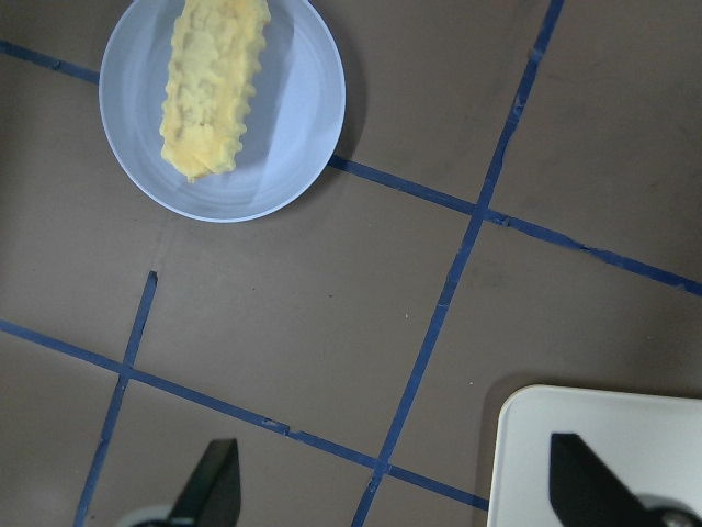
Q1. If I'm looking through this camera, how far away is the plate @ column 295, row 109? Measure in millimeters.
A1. approximately 421 millimetres

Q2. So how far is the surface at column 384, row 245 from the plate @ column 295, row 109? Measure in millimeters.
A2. approximately 135 millimetres

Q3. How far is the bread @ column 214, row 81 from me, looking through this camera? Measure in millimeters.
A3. approximately 379 millimetres

